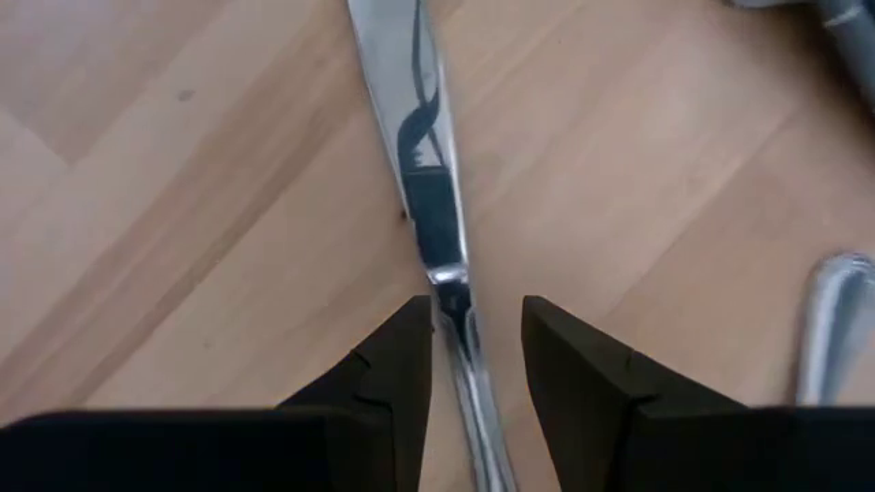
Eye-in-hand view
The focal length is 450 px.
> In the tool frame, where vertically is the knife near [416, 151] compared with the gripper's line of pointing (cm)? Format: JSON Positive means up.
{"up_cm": 3.7}
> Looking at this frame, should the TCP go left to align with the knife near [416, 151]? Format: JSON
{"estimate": true}
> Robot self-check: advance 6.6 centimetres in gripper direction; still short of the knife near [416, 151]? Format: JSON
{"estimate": false}
